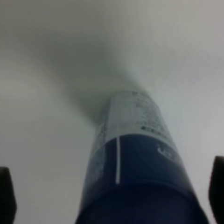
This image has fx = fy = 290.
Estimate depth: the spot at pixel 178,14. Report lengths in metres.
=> Approx. 0.219 metres.
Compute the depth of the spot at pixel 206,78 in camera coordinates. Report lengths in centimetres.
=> Approx. 23.1 centimetres.
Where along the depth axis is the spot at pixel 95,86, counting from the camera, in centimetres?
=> Approx. 23.6 centimetres.
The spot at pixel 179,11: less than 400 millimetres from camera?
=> Yes.
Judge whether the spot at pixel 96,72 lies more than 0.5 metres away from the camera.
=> No.
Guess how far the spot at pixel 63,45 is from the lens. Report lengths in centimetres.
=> Approx. 22.9 centimetres.
